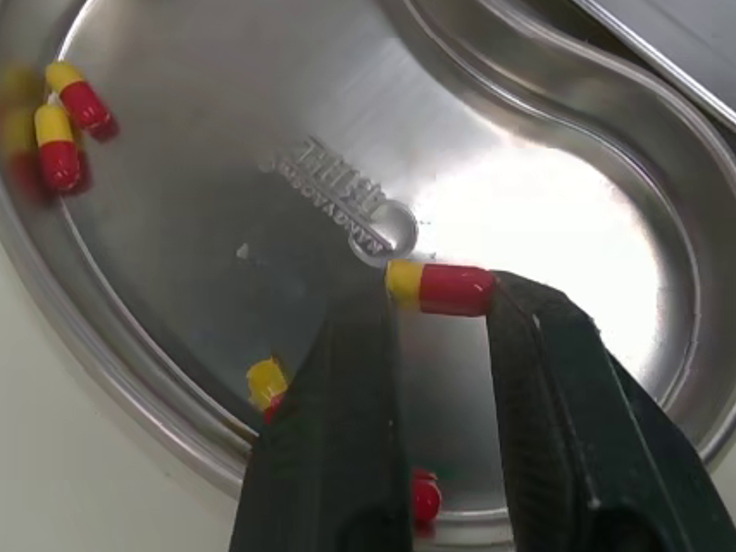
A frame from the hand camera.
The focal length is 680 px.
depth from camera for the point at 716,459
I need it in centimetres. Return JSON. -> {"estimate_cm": 12.4}
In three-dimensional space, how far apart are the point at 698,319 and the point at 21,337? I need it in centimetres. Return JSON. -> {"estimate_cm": 14.4}
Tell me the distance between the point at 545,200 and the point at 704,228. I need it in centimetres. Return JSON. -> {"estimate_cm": 3.3}
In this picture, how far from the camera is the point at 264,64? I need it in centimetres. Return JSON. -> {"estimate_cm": 16.2}
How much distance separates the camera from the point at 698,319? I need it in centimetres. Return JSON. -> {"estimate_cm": 13.8}
